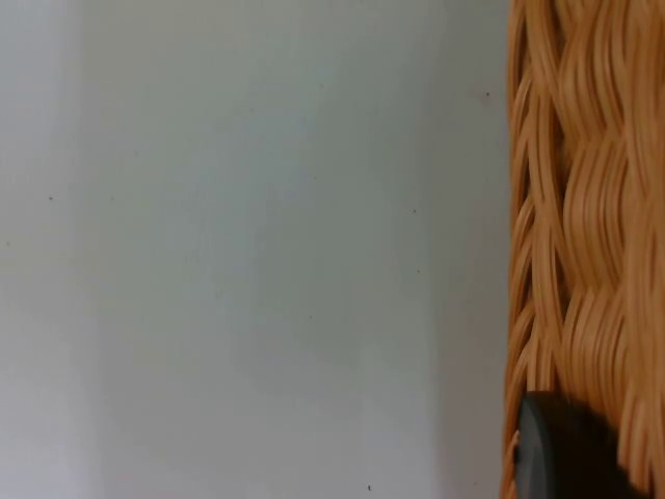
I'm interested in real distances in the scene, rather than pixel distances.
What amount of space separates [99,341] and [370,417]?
0.362 feet

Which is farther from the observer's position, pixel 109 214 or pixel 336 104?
pixel 336 104

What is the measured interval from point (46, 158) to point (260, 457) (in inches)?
5.25

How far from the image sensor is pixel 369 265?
10.53 inches

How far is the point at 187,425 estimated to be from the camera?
235mm

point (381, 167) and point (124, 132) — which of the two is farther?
point (381, 167)

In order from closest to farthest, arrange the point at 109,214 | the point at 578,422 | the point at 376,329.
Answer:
the point at 578,422 < the point at 109,214 < the point at 376,329

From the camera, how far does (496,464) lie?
285mm

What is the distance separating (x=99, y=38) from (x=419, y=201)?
141 millimetres

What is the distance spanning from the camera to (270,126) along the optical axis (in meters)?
0.255

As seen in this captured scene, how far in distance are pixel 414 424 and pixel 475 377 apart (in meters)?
0.036

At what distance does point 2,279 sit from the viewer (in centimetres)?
21.5

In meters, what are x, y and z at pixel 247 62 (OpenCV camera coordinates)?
(-0.035, -0.078, 0.253)

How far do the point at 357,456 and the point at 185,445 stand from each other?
7.0 cm

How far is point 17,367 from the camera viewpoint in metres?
0.215

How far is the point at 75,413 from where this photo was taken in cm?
22.1

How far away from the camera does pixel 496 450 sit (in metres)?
0.285

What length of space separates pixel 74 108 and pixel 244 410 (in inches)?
4.95

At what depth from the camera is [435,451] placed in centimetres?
27.3

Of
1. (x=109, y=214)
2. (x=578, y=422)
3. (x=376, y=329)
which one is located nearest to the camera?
(x=578, y=422)

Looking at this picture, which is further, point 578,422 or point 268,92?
point 268,92

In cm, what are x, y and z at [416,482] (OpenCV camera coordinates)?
(3.3, 9.3, 26.9)

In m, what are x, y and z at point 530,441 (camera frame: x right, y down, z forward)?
(0.037, 0.034, 0.122)
